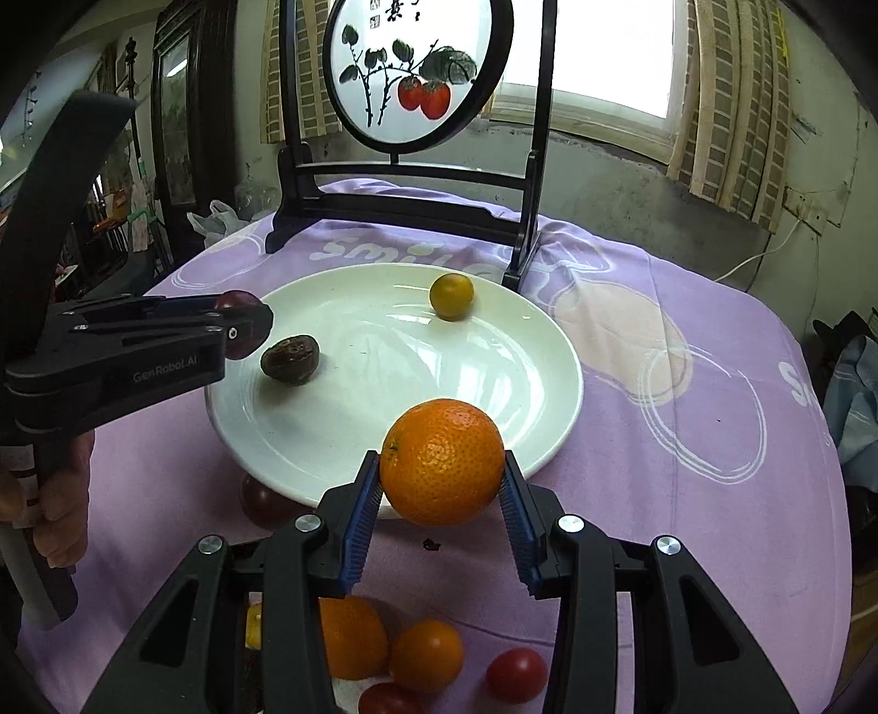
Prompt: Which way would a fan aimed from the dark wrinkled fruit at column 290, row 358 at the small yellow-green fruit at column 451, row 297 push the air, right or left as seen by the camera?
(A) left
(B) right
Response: B

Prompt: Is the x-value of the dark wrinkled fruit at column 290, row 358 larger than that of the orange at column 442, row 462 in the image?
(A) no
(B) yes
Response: A

